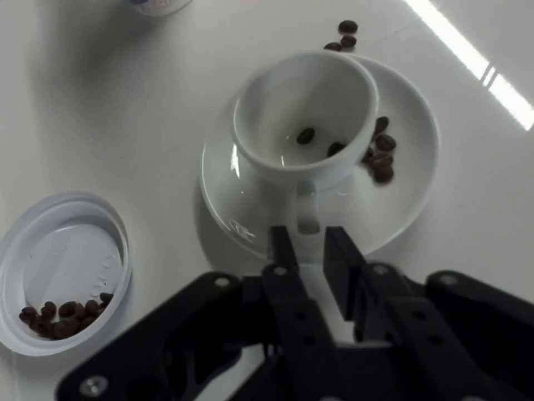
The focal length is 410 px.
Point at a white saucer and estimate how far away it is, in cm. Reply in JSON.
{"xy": [376, 209], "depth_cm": 19.7}
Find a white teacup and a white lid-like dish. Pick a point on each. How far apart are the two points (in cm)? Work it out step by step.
White teacup: at (314, 92), depth ≈ 19.1 cm
White lid-like dish: at (59, 263), depth ≈ 25.0 cm
Offset in the image plane ≈ 16.9 cm
Depth offset = 25.0 - 19.1 = 5.9 cm
Total distance = sqrt(offset in the image plane^2 + depth offset^2) = sqrt(16.9^2 + 5.9^2) = 17.9 cm
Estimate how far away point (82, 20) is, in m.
0.340
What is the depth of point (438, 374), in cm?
7.7
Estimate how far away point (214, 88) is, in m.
0.268
